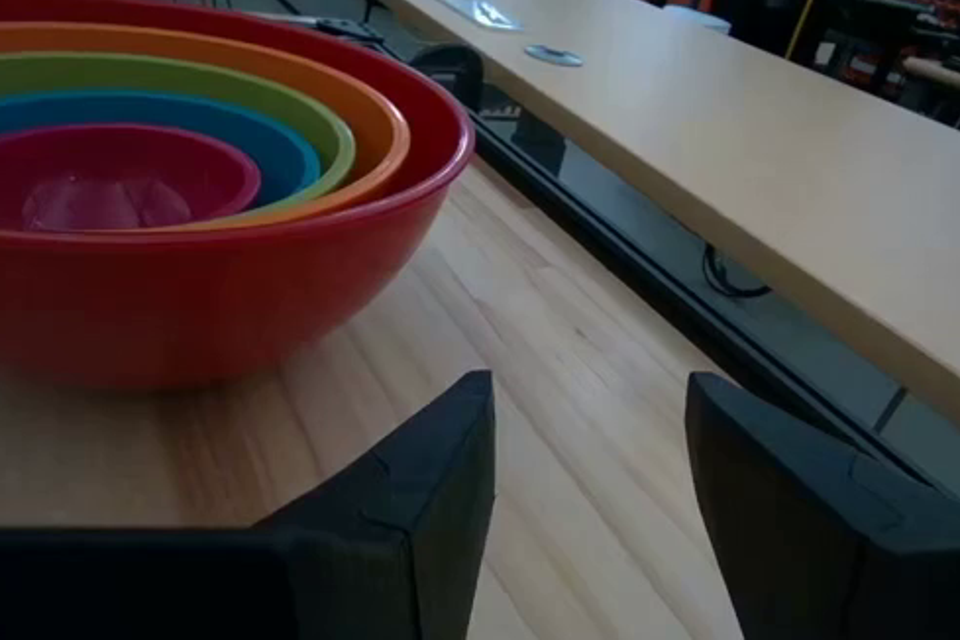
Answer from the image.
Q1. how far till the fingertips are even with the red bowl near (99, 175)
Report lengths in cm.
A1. About 20.0 centimetres along the axis.

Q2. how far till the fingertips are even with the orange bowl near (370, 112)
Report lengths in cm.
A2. About 21.7 centimetres along the axis.

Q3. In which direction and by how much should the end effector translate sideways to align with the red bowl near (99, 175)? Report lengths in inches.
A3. 8.3 inches left.

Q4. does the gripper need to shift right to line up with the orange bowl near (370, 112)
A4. no

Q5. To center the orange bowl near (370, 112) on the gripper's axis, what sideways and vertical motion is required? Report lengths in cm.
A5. Shift 8.5 centimetres left and 2.8 centimetres up.

